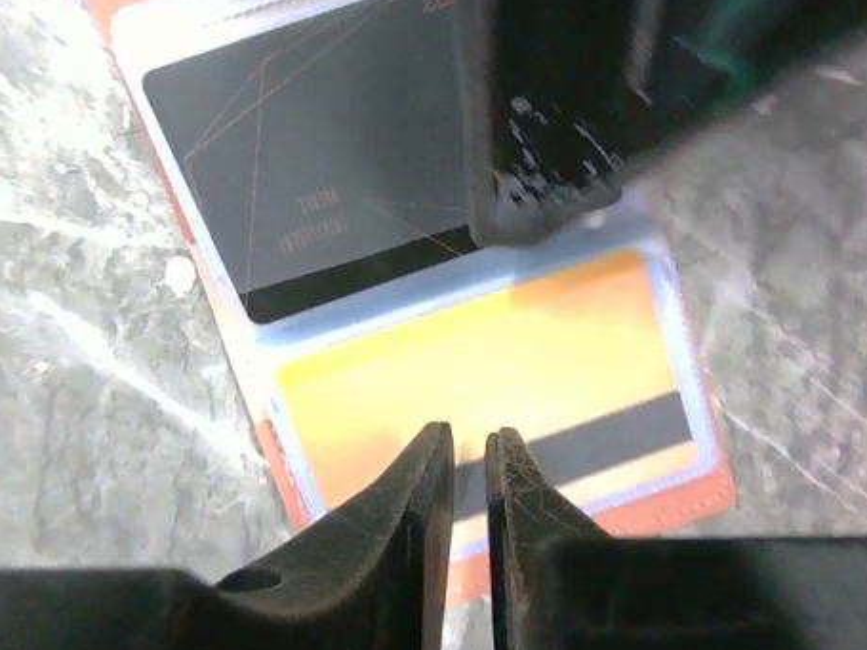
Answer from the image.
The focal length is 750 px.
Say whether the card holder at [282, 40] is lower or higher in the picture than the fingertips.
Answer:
higher
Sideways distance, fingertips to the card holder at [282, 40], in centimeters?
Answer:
left by 3.8
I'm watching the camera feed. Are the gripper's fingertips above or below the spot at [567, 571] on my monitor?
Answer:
above
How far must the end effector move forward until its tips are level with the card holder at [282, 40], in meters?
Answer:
0.053
